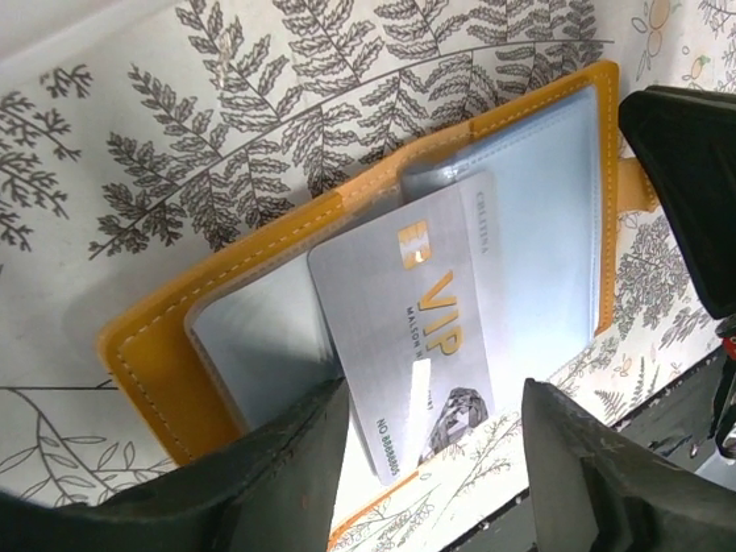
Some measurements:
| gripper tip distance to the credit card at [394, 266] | 35 mm |
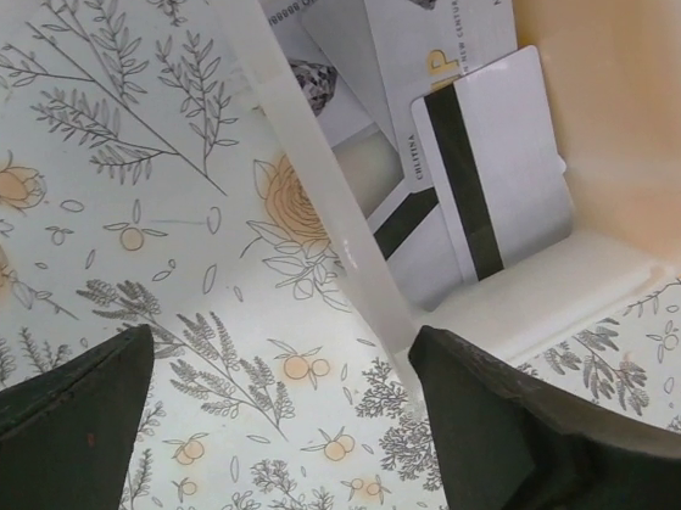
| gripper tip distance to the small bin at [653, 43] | 134 mm |
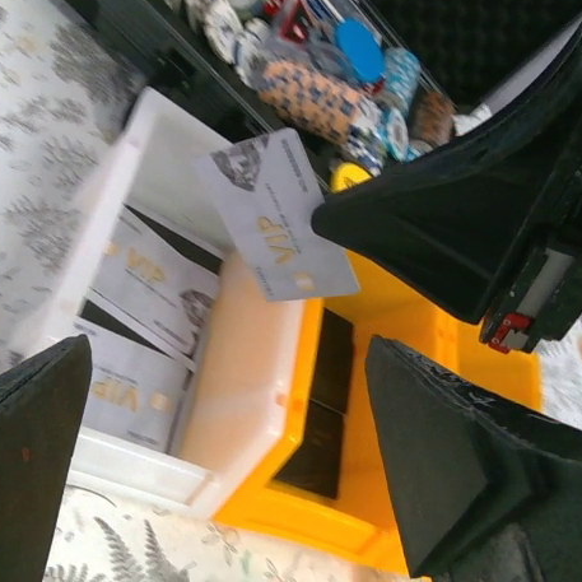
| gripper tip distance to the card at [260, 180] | 112 mm |
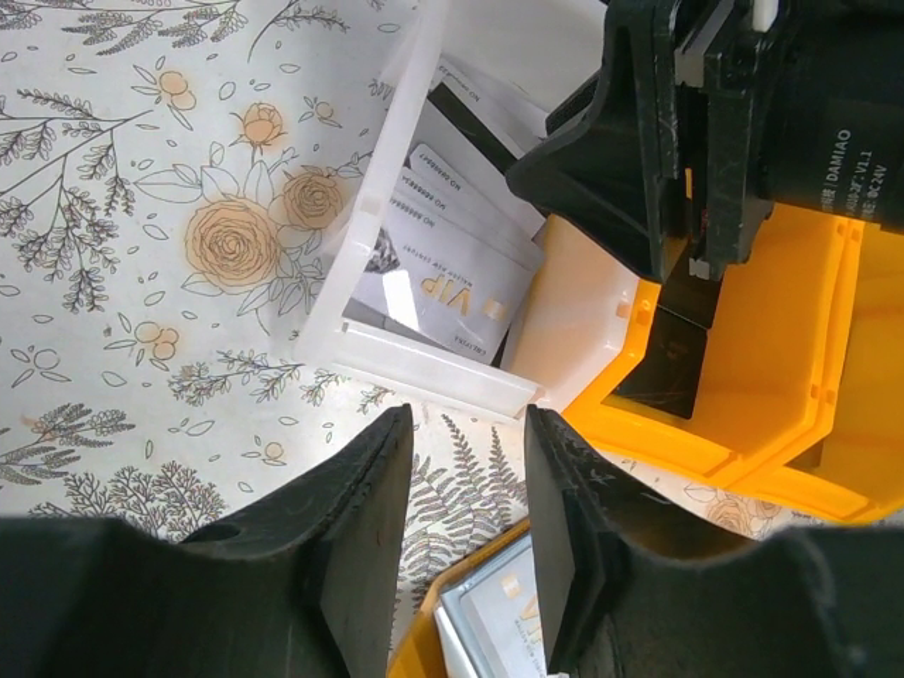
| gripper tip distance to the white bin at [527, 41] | 221 mm |
